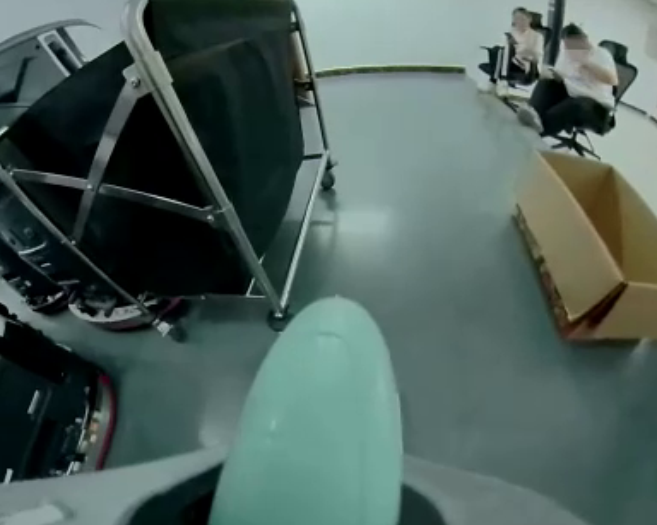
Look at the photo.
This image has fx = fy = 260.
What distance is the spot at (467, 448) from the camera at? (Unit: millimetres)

It's 505 millimetres away.

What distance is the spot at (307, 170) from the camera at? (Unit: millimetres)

It's 1240 millimetres away.

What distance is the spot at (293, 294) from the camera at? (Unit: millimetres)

It's 862 millimetres away.

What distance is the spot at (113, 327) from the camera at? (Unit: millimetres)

It's 798 millimetres away.

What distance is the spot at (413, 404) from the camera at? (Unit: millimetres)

It's 597 millimetres away.

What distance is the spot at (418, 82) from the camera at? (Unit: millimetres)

It's 2545 millimetres away.

